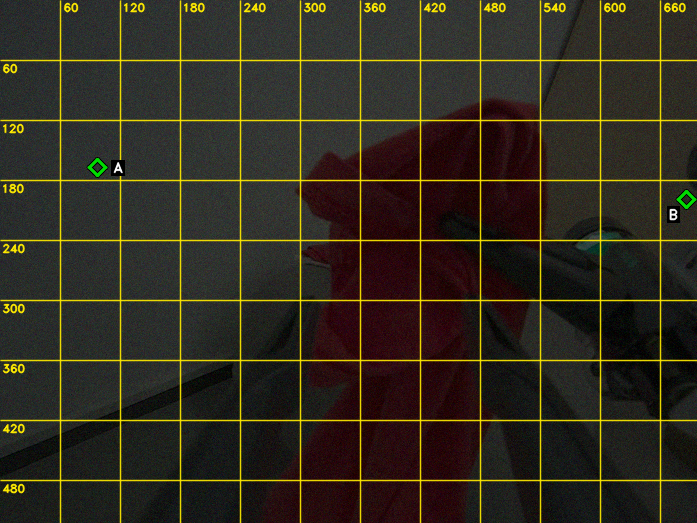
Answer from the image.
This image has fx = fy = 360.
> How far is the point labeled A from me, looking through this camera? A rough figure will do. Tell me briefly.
The point labeled A lies at roughly 0.49 meters from the camera.
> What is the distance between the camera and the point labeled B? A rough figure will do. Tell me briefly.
Seen from the camera, the point labeled B lies at a depth of 1.19 meters.
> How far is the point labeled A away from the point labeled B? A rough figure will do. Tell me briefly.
Straight-line distance, the point labeled A to the point labeled B: 1.74 meters.
